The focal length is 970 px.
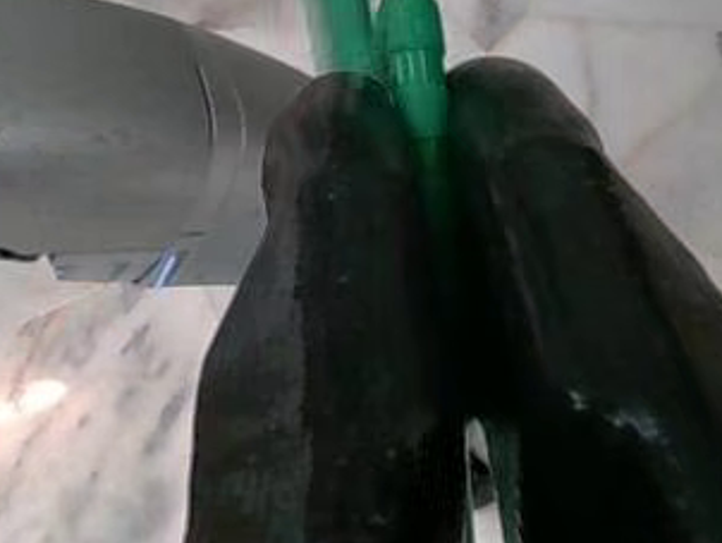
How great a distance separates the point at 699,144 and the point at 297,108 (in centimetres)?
82.6

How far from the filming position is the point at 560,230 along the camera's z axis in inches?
2.61

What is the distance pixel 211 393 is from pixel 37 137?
0.664ft

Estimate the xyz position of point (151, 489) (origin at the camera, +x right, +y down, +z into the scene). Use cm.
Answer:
(-19.9, 20.3, 93.2)

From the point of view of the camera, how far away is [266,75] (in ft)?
0.997

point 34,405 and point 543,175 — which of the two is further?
point 34,405

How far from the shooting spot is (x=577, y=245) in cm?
6.6

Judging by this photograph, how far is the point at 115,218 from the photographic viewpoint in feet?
0.905

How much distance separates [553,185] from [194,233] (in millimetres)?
235

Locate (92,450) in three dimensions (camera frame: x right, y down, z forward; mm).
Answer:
(-267, 175, 967)

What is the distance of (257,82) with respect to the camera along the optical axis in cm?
29.7

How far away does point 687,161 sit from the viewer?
0.846 meters

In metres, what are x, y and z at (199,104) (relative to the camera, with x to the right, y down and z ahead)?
(-0.047, -0.049, 0.276)

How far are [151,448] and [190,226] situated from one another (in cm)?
69.3

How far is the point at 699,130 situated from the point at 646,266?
842mm

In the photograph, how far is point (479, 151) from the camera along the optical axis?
7.7 centimetres

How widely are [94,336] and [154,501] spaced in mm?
193

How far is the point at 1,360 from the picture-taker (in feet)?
3.455

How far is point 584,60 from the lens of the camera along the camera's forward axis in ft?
2.831
